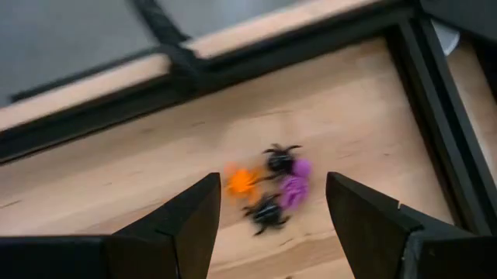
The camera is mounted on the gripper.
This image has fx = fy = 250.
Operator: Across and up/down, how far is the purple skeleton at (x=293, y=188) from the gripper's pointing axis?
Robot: Move the gripper 1.7 centimeters right and 3.7 centimeters down.
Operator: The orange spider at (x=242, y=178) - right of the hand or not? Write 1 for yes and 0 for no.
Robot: 0
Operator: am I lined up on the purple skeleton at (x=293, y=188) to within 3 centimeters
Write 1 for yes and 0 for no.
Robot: 0
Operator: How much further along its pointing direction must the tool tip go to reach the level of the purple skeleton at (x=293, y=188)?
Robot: 5.4 centimeters in the pointing direction.
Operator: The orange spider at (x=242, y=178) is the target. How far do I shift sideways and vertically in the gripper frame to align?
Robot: The sideways and vertical offset from the gripper's axis to the orange spider at (x=242, y=178) is 1.8 centimeters left and 3.2 centimeters down.
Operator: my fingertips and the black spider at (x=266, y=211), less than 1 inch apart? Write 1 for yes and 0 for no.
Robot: 0
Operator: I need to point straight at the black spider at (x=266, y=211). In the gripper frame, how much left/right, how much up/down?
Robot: Aligning the claw with the black spider at (x=266, y=211) in the gripper frame takes 0.1 centimeters left and 5.4 centimeters down.
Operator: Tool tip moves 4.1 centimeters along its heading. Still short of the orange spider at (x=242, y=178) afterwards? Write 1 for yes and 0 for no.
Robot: 1
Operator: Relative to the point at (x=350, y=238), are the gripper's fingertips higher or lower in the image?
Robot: In the image, the gripper's fingertips appear higher than the point at (x=350, y=238).
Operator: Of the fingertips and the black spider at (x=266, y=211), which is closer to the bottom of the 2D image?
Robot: The black spider at (x=266, y=211) is closer to the bottom edge than the fingertips.
